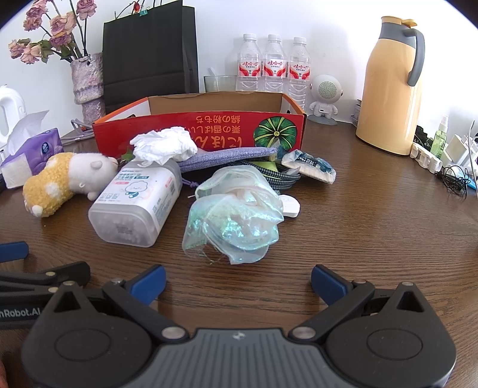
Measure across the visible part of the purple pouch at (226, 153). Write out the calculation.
Physical size ≈ 9.0 cm
Endpoints: (179, 163), (263, 147)
Apparent size = √((263 − 179)² + (163 − 147)²) = 86 px
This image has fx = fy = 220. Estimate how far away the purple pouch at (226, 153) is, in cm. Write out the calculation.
Distance from the camera = focal length × physical size ÷ apparent size = 220 × 9.0 ÷ 86 = 23.0 cm
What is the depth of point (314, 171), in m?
0.240
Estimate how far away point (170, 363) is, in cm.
4.3
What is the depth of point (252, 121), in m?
0.275
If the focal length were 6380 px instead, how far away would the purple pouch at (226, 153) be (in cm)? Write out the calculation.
Distance from the camera = focal length × physical size ÷ apparent size = 6380 × 9.0 ÷ 86 = 667.7 cm
